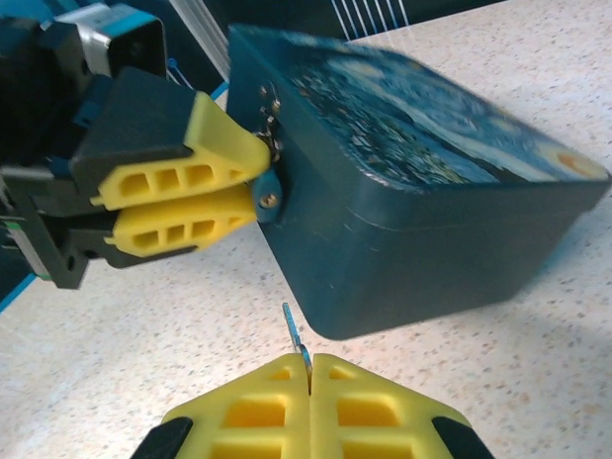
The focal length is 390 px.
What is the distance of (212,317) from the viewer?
0.327m

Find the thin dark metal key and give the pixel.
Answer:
(296, 333)

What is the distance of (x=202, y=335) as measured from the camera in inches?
12.45

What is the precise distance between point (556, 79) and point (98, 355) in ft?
1.566

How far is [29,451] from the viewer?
326 mm

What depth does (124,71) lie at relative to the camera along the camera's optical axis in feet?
0.504

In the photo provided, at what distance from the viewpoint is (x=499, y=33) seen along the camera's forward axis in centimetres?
40.7

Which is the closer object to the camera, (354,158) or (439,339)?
(354,158)

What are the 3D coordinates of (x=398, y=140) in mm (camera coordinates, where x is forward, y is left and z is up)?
(141, -34, 32)

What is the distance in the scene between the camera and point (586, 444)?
0.512ft

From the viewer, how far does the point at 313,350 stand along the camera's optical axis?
0.829ft

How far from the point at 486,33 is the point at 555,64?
11.9 cm

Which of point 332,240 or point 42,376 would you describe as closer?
point 332,240

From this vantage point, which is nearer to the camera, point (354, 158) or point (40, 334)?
point (354, 158)

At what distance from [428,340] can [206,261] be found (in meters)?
0.243

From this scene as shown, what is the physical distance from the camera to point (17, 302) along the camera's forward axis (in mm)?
572

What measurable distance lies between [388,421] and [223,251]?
32.9 cm

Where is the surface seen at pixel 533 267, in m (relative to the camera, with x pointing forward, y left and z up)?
(0.185, -0.109, -0.018)
